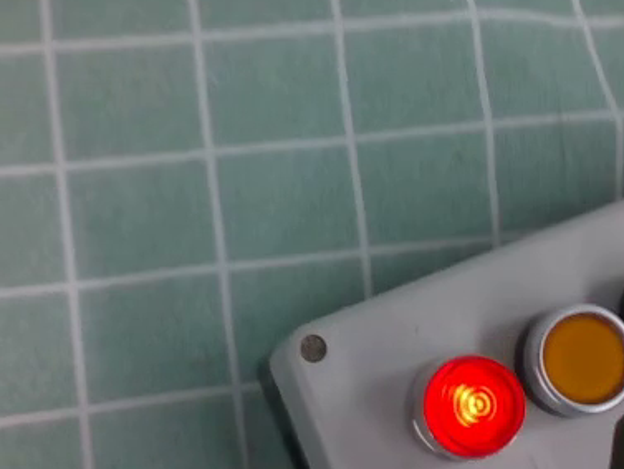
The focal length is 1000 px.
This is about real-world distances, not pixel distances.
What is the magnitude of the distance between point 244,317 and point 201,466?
49mm

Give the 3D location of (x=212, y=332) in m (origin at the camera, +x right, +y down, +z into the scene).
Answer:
(-0.032, 0.031, 0.318)

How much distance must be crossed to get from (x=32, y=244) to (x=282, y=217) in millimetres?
80

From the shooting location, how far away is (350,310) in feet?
0.857

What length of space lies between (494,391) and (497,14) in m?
0.172

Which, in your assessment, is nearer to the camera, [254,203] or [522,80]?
[254,203]

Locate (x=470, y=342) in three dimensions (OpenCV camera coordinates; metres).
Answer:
(0.042, 0.028, 0.262)

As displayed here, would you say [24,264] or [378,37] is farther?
[378,37]

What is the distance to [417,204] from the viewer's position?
1.118 feet

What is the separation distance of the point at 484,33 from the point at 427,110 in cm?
3.7

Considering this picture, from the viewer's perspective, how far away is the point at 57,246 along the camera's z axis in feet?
1.043

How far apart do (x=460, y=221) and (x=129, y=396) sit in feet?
0.409

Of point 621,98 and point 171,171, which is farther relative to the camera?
point 621,98

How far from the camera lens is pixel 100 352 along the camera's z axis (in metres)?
0.311

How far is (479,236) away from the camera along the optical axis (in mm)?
341

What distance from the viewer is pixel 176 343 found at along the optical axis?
12.42 inches

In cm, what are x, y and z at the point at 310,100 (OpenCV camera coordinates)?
(-0.1, -4.6, 34.5)

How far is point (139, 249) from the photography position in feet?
1.055

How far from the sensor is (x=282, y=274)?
1.072ft

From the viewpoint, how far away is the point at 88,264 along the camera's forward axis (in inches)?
12.51

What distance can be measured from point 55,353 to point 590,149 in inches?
7.66
